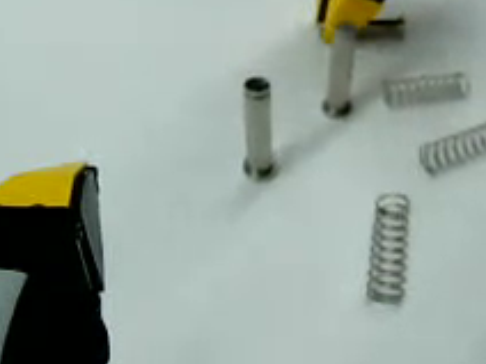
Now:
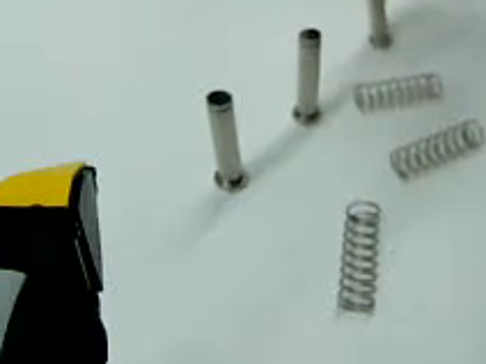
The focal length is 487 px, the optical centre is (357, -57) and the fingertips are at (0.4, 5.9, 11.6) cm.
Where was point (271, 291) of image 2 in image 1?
[299, 282]
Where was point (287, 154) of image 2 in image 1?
[317, 146]
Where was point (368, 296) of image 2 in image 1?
[397, 287]
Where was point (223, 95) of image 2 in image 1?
[261, 81]
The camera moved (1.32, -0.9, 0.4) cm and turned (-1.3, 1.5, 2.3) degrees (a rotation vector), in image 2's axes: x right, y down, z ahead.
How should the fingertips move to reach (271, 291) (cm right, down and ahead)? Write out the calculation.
In image 1: (299, 282)
Lens distortion: too large to triangulate
Depth ~ 16.6 cm
Right of the camera ~ -3.7 cm
Down from the camera ~ 14.9 cm
Offset = (right, down, depth) - fingertips = (-3.7, 14.9, 16.6) - (0.4, 5.9, 11.6) = (-4.1, 9.0, 5.0) cm
Would the fingertips close on that exact spot? no
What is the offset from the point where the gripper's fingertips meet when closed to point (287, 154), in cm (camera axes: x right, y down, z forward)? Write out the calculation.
In image 1: (317, 146)
Lens distortion: too large to triangulate
Depth ~ 24.0 cm
Right of the camera ~ -3.7 cm
Down from the camera ~ 11.2 cm
Offset = (right, down, depth) - fingertips = (-3.7, 11.2, 24.0) - (0.4, 5.9, 11.6) = (-4.1, 5.3, 12.4) cm
Would the fingertips close on that exact spot? no
